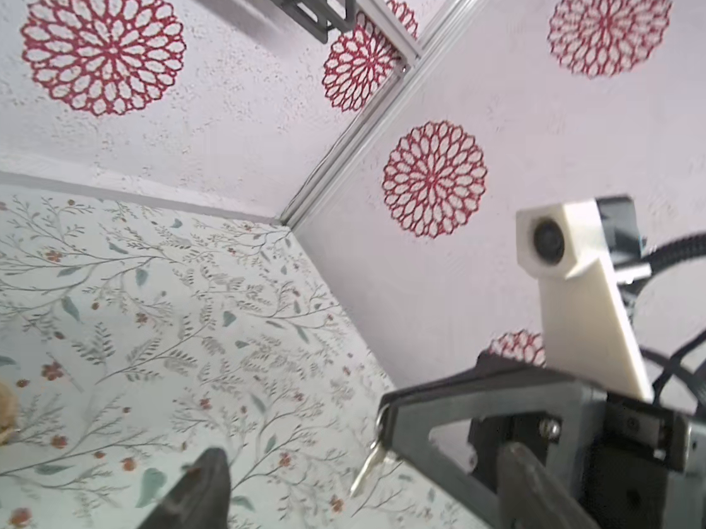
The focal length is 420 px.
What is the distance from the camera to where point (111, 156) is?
0.597m

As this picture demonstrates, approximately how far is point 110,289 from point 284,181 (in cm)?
43.4

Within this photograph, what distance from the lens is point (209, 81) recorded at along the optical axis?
0.594m

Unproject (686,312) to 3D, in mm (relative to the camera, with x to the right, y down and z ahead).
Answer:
(466, 61, 578)

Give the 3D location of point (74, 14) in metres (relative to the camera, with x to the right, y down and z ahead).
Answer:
(-0.297, -0.252, 0.446)

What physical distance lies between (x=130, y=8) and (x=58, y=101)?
0.450 feet

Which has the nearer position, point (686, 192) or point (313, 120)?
point (686, 192)

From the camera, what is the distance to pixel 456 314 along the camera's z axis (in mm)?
759

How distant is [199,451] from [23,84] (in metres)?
0.419

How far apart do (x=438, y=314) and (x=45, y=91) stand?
2.117 feet

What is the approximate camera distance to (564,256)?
0.604ft

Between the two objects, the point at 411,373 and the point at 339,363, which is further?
the point at 411,373

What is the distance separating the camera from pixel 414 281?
0.802 metres

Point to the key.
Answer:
(367, 464)

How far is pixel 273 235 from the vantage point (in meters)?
0.824

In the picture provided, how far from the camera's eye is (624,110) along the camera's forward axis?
24.03 inches

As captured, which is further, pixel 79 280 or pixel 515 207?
pixel 515 207

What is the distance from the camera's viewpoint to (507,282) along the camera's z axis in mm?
711
